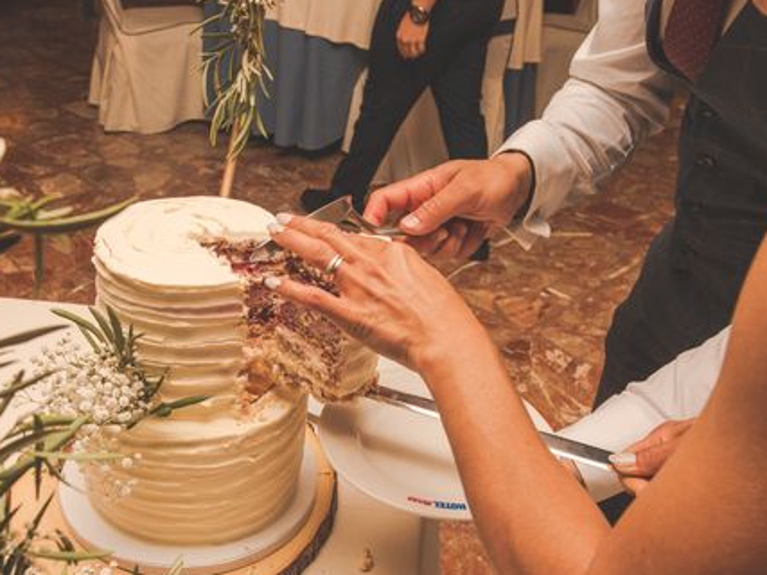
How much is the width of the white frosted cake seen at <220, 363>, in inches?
approximately 7.0 in
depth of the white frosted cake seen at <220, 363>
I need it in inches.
approximately 34.9 in
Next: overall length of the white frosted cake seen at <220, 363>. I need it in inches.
approximately 10.4 in
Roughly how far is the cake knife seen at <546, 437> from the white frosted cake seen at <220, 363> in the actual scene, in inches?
approximately 10.1 in
